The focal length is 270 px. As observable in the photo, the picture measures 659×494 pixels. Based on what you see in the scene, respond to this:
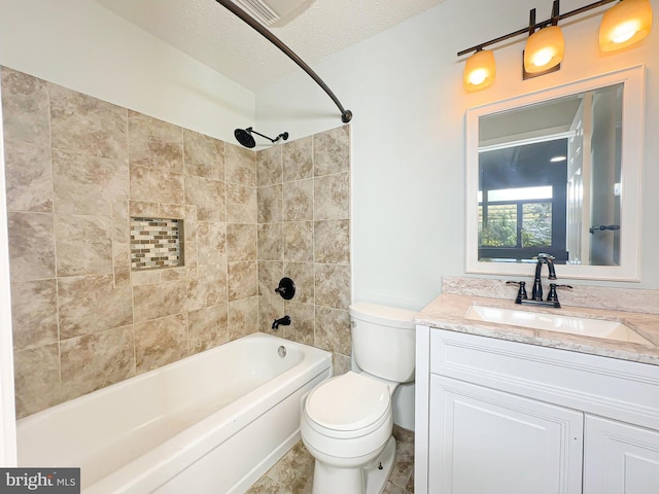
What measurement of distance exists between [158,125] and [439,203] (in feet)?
5.73

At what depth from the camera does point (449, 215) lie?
1444 mm

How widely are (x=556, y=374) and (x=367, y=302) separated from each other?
99 cm

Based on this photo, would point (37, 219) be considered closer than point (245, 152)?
Yes

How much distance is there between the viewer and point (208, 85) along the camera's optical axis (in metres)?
1.91

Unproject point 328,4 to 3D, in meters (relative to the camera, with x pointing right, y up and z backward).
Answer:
(0.00, 1.28, -1.40)

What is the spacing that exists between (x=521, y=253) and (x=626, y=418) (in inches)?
27.7

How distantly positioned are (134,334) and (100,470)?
626 mm

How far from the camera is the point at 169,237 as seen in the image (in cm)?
175

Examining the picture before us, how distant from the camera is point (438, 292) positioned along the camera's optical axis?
1496mm

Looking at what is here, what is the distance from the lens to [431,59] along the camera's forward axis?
1465 mm

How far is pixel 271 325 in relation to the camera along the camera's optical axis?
220 centimetres

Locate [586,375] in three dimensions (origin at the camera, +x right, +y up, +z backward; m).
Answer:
(0.80, -0.40, -0.82)

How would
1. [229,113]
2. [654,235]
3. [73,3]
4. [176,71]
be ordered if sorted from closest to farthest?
[654,235] < [73,3] < [176,71] < [229,113]

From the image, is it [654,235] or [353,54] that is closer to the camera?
[654,235]

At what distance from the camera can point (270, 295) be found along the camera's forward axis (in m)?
2.19

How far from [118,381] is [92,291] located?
1.76 ft

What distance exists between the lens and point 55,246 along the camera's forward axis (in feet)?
4.20

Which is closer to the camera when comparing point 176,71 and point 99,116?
point 99,116

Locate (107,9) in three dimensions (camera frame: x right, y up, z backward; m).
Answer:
(-1.19, 1.28, -1.43)

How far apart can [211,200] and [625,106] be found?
2.23m

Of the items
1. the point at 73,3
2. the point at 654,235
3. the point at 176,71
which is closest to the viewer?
the point at 654,235

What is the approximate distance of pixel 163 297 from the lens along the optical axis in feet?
5.50
